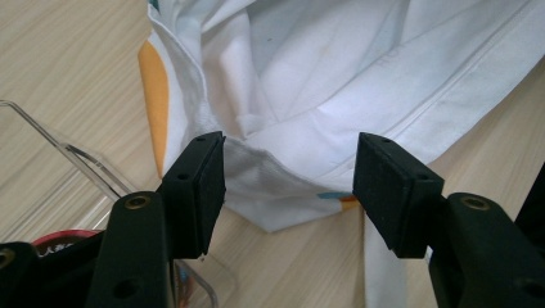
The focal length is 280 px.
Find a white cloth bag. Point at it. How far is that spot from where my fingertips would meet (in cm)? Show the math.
Where the fingertips would meet: at (297, 158), depth: about 11.2 cm
White cloth bag: at (293, 73), depth: about 23.3 cm
Ahead = object depth - fingertip depth = 23.3 - 11.2 = 12.1 cm
Right of the fingertips: about 0.8 cm
Down from the fingertips: about -6.9 cm
Distance = sqrt(ahead^2 + right^2 + down^2) = sqrt(12.1^2 + 0.8^2 + (-6.9)^2) = 14.0 cm
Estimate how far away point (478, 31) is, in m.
0.196
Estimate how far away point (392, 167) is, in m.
0.083
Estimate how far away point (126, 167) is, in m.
0.211
